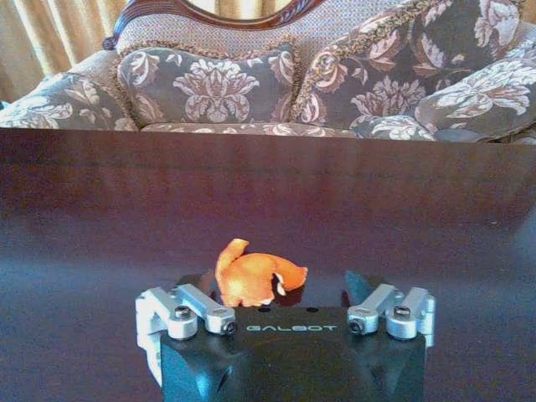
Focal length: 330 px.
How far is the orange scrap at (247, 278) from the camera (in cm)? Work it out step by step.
Real size: about 5.2 cm
Opposite edges: (215, 264), (284, 295)
Apparent size = sqrt((284 - 215)^2 + (295 - 264)^2) = 76 px
Distance from the camera = focal length * real size / apparent size = 330 * 5.2 / 76 = 22.6 cm
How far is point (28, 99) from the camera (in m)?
1.009
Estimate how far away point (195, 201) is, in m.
0.290
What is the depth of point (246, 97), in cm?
124.8
